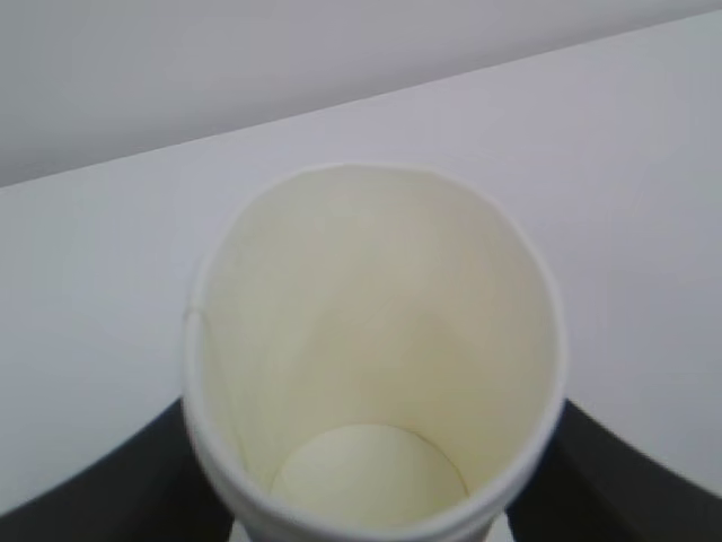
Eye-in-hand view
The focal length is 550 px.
(1) The surface at x=648, y=295 — depth?
a. 20cm b. 12cm c. 31cm
Solution: a
(2) Determine the distance from the surface at x=712, y=55 to the surface at x=177, y=242.
a. 73cm b. 36cm c. 147cm d. 296cm
Solution: b
(3) Tell me which of the surface at x=227, y=172 and the surface at x=599, y=408 is more distant from the lens.
a. the surface at x=599, y=408 b. the surface at x=227, y=172
Solution: b
(4) The surface at x=712, y=55 is it farther from camera than the surface at x=563, y=132?
a. No b. Yes
Solution: b
(5) From where this photo was taken, how far away is the surface at x=26, y=64?
a. 59cm b. 29cm
Solution: b
(6) From the camera, how far is the surface at x=177, y=242?
a. 12cm b. 24cm
Solution: b
